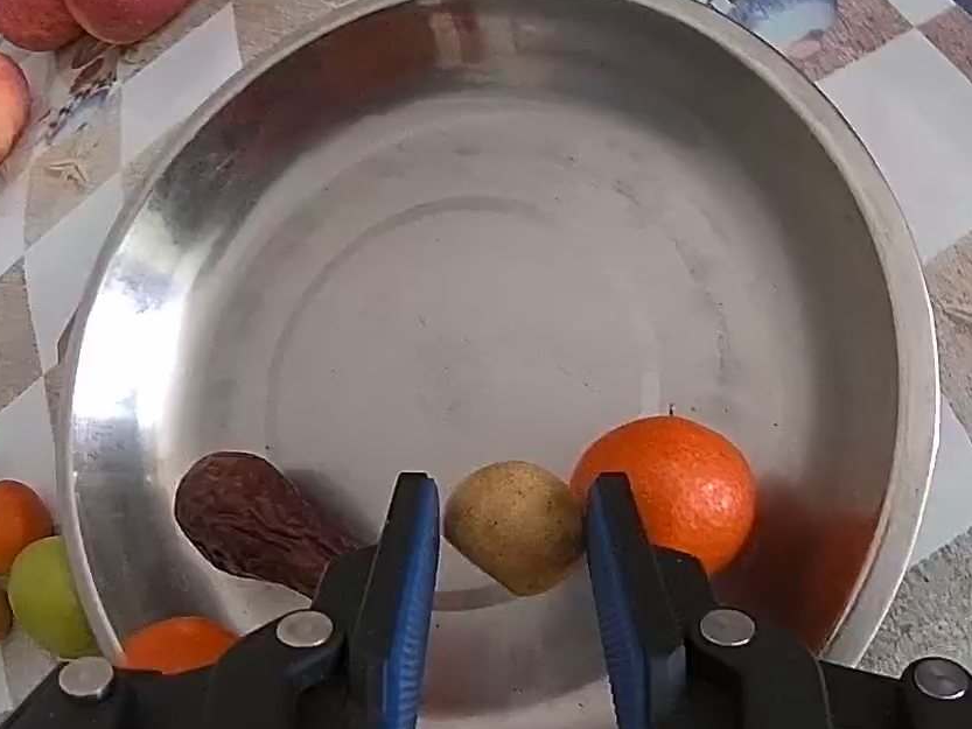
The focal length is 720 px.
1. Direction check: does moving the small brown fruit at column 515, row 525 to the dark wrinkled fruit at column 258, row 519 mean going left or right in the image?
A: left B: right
A: left
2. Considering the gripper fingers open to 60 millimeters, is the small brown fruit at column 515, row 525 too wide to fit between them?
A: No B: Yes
A: No
